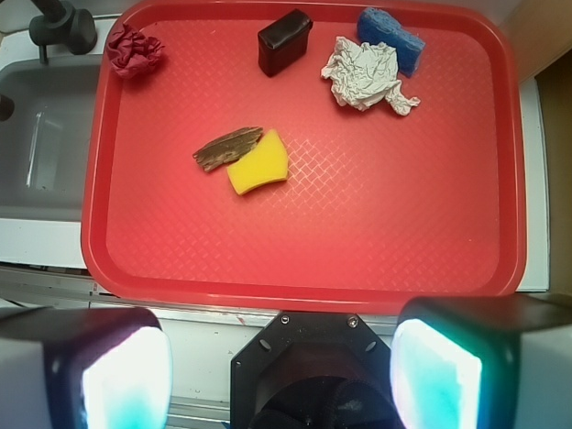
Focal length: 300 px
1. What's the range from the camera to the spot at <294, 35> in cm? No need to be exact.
About 26 centimetres.
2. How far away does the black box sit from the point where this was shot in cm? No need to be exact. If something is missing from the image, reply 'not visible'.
About 26 centimetres.
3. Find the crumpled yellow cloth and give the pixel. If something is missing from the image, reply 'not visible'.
not visible
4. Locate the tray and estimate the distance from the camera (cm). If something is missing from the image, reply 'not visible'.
<378, 232>, 29 centimetres
